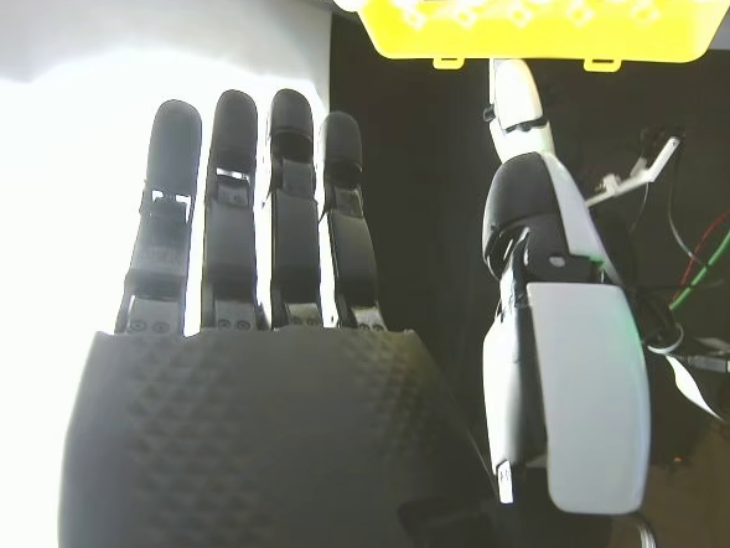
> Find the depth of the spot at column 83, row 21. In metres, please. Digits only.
0.330
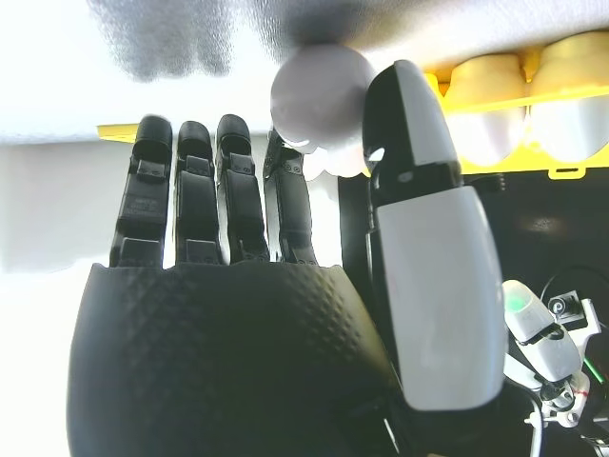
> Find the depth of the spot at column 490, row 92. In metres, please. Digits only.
0.150
